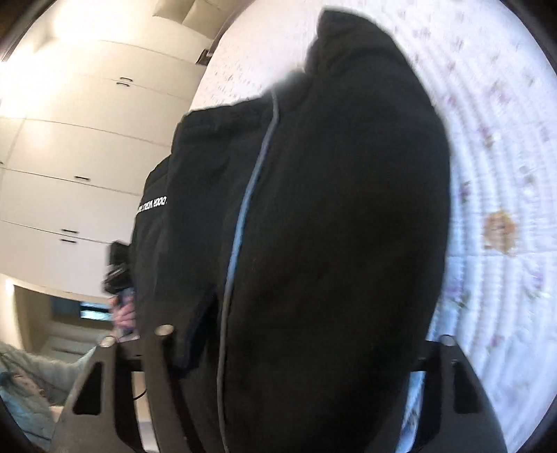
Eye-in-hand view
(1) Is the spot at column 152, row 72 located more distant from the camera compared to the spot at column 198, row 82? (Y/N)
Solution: N
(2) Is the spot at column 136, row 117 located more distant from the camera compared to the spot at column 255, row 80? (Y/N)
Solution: Y
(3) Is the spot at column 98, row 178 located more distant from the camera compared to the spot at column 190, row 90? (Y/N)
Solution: N
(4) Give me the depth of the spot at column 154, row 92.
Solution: 4.3 feet
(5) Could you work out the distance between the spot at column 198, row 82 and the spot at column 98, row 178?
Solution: 4.1 feet
